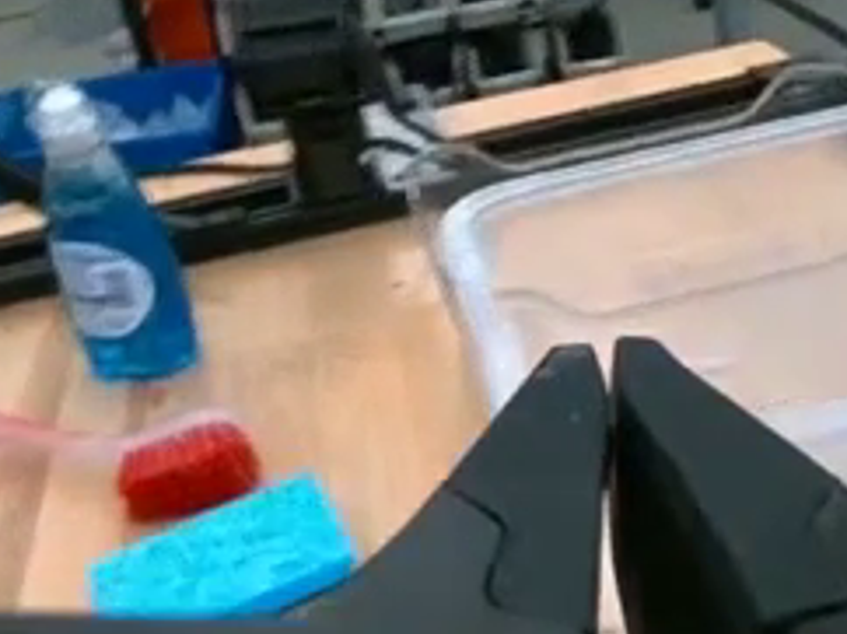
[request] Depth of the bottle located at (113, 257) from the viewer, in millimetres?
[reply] 608 millimetres.
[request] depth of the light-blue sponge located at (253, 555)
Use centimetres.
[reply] 47.3 centimetres.
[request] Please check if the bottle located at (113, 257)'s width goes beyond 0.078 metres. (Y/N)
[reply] N.
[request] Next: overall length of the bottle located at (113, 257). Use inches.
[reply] 6.6 inches.
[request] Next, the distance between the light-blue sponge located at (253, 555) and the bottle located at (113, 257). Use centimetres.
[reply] 20.6 centimetres.
